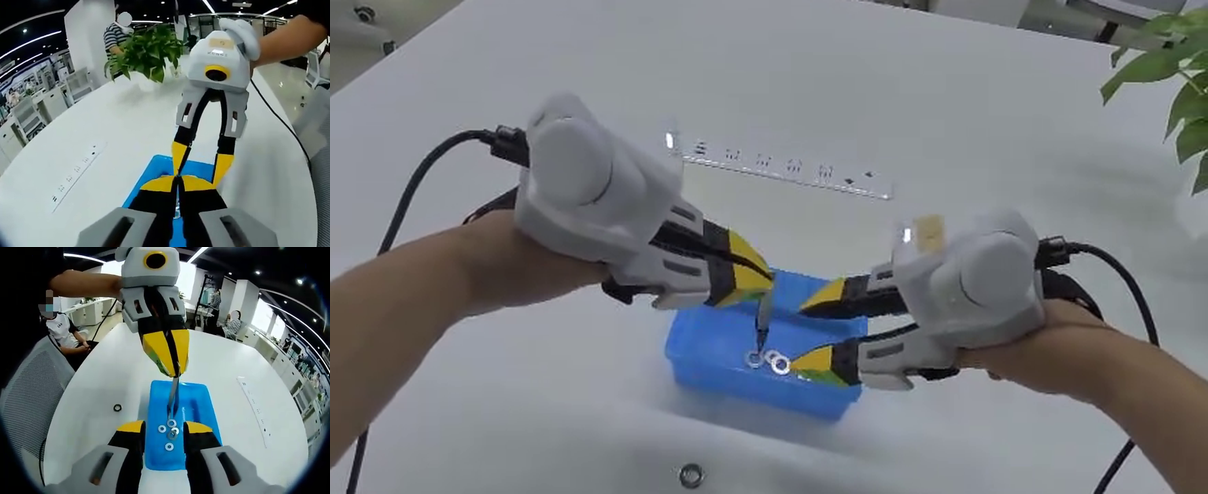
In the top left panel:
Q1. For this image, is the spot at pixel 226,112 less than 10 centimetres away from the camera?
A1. nope

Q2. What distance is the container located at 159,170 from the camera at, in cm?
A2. 28.1 centimetres

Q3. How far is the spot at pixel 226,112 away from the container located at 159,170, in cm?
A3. 18.7 centimetres

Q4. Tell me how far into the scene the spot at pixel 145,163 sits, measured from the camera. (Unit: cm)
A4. 32.8 centimetres

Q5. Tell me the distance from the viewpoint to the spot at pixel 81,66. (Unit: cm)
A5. 273.1 centimetres

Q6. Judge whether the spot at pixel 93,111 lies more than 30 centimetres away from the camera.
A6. yep

